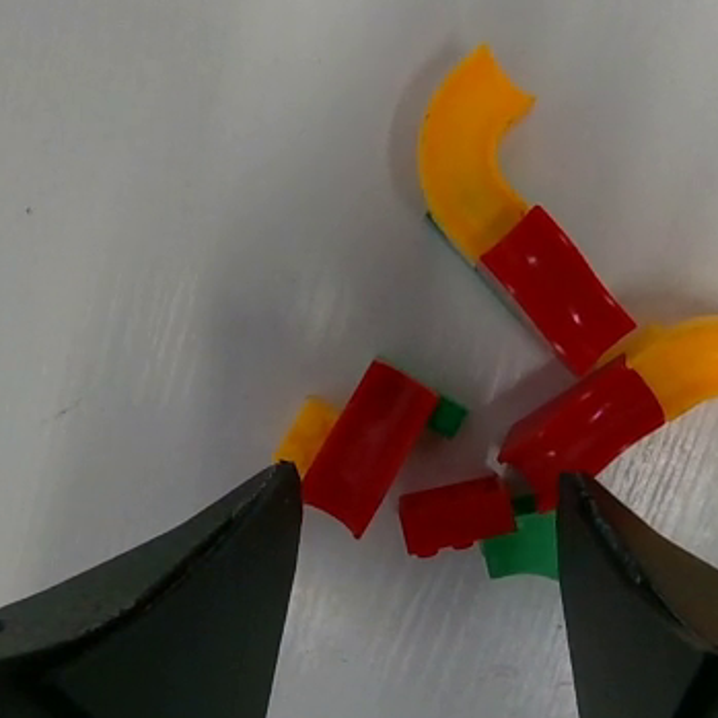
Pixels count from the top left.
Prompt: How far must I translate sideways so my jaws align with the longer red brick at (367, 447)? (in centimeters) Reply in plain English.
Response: The sideways correction needed to align the end effector with the longer red brick at (367, 447) is 1.3 centimeters left.

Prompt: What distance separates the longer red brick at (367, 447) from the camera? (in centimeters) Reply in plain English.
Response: The depth of the longer red brick at (367, 447) is 16.4 centimeters.

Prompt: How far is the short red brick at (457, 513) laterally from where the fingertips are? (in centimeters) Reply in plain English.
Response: The lateral move that lines the hand up with the short red brick at (457, 513) is 0.6 centimeters right.

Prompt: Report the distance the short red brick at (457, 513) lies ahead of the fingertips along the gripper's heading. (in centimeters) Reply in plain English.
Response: The fingertips would draw even with the short red brick at (457, 513) after a forward move of 0.9 centimeters.

